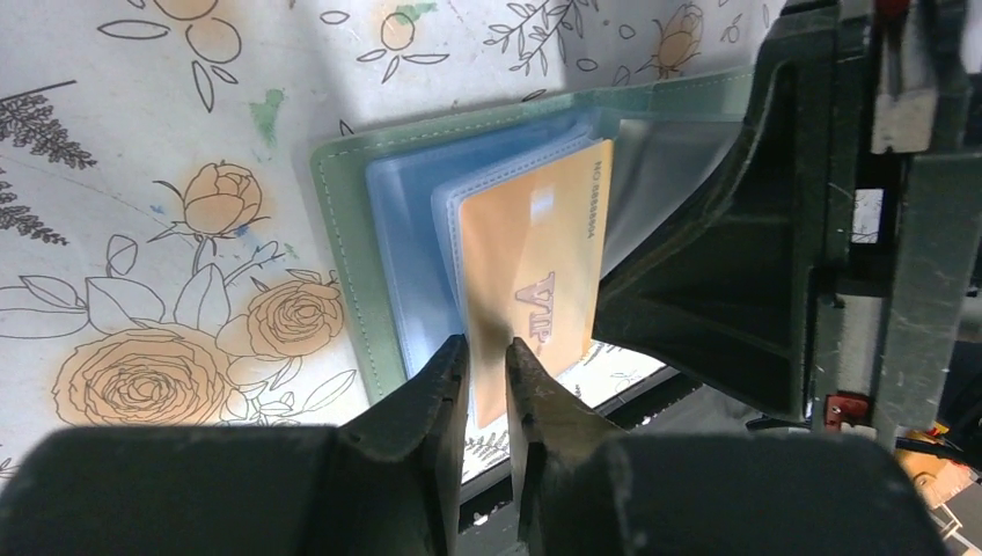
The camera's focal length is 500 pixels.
Question: To put the card holder at (687, 103) dead centre, is aiming the camera a bit more to the left the correct fix?
Answer: no

Question: If the card holder at (687, 103) must leave the photo by the nearest side, which way does it travel, right or left?
Answer: right

